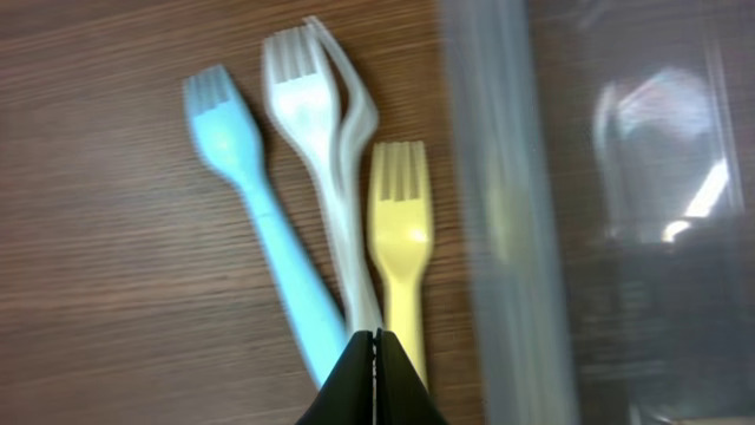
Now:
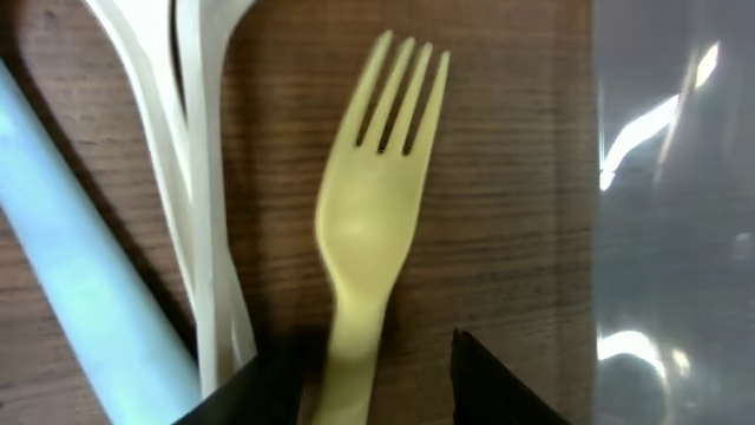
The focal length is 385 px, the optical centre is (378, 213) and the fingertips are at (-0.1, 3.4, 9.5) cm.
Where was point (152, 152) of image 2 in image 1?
[327, 213]
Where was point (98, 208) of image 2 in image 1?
[304, 243]
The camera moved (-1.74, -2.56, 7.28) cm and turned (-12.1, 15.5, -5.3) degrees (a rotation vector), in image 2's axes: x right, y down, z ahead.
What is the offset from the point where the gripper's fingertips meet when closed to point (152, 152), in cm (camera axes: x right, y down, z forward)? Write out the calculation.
Same point in image 1: (327, 213)
Lens distortion: small
Without the rotation = (327, 213) rotated by (12.1, -15.5, 5.3) degrees = (215, 116)
Shift in x = 215 - 152 = 63 px
Pixels from centre = 215 - 378 = -163 px
Depth = (focal length · move right - pixels from centre · move ahead) / shift = (385 · (-1.74) - (-163) · 7.28) / 63 = (-669.9 - (-1186.64)) / 63 = 516.74 / 63 = 8.2 cm
Right of the camera = (x - centre x) · depth / focal length = (152 - 378) · 8.2 / 385 = -4.8 cm
Down from the camera = (y - centre y) · depth / focal length = (152 - 213) · 8.2 / 385 = -1.3 cm
From the fingertips = (right, down, depth) - fingertips = (-4.8, -1.3, 8.2) - (-0.1, 3.4, 9.5) = (-4.7, -4.7, -1.3) cm
Would the fingertips close on that exact spot? no
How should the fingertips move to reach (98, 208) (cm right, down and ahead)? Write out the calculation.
Same point in image 1: (304, 243)
Lens distortion: small
Without the rotation = (304, 243) rotated by (12.1, -15.5, 5.3) degrees = (187, 147)
Shift in x = 187 - 98 = 89 px
Pixels from centre = 187 - 378 = -191 px
Depth = (focal length · move right - pixels from centre · move ahead) / shift = (385 · (-1.74) - (-191) · 7.28) / 89 = (-669.9 - (-1390.48)) / 89 = 720.58 / 89 = 8.1 cm
Right of the camera = (x - centre x) · depth / focal length = (98 - 378) · 8.1 / 385 = -5.9 cm
Down from the camera = (y - centre y) · depth / focal length = (208 - 213) · 8.1 / 385 = -0.1 cm
From the fingertips = (right, down, depth) - fingertips = (-5.9, -0.1, 8.1) - (-0.1, 3.4, 9.5) = (-5.8, -3.5, -1.4) cm
Would the fingertips close on that exact spot? no
